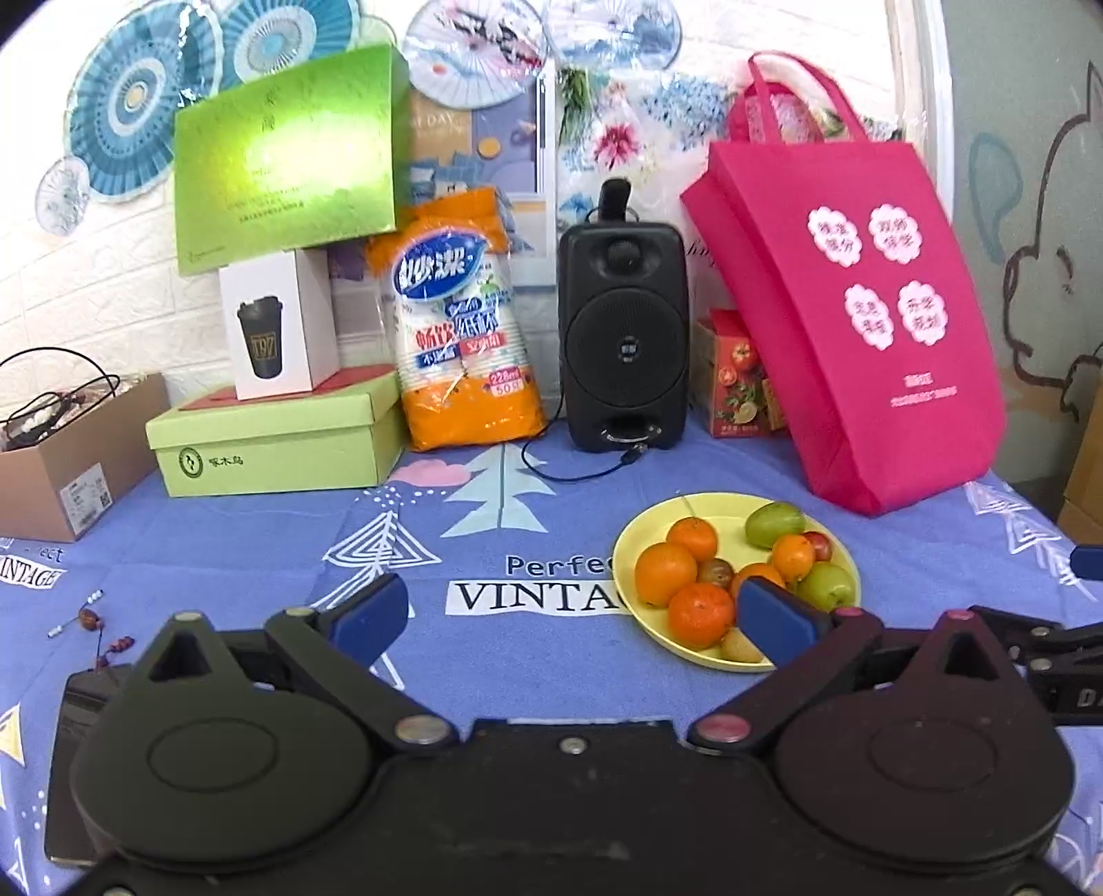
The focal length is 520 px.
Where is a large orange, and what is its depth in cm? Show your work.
Location: (695, 533)
Edge pixels: (675, 523), (716, 551)
Apparent span = sqrt((716 - 675)^2 + (551 - 523)^2) = 50 px
True span: about 3.6 cm
Distance = focal length * true span / apparent span = 520 * 3.6 / 50 = 37.4 cm
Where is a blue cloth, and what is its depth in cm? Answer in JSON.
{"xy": [465, 524], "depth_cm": 42.4}
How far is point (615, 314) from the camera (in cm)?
46.8
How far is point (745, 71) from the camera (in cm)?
46.4
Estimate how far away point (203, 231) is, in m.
0.412
